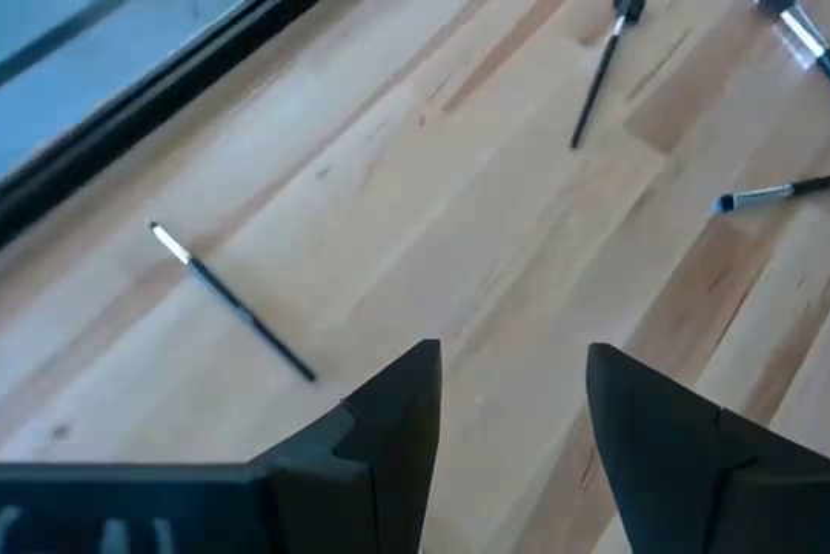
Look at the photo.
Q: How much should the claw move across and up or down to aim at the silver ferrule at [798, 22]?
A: 0.231m right / 0.113m up
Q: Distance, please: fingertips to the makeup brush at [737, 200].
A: 0.272m
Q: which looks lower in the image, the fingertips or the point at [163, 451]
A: the point at [163, 451]
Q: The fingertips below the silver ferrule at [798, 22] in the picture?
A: yes
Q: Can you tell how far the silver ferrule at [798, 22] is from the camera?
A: 0.373m
